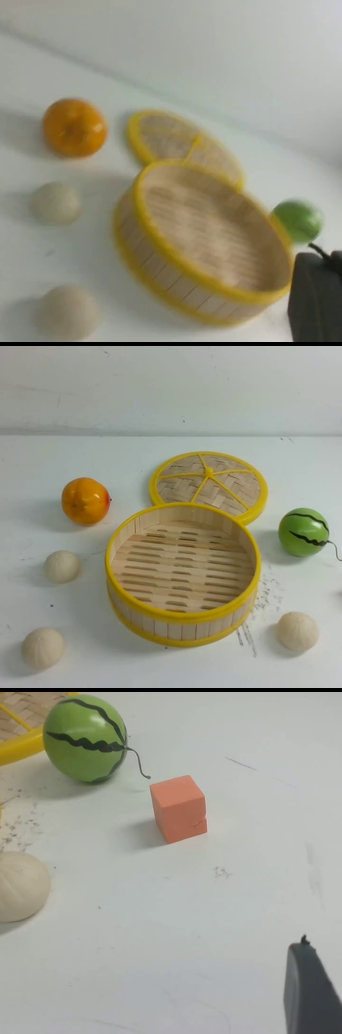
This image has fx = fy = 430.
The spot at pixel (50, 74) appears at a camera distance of 66.2 cm.
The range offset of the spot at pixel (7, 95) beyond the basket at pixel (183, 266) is 16.3 cm.
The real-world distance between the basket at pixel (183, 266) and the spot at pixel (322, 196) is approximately 61.0 cm.
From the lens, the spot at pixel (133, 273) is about 45.3 cm away.
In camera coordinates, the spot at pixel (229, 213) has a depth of 58.3 cm.
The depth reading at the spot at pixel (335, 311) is 9.0 cm.
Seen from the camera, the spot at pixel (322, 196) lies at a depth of 92.9 cm.
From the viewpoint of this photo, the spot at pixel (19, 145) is 51.0 cm away.
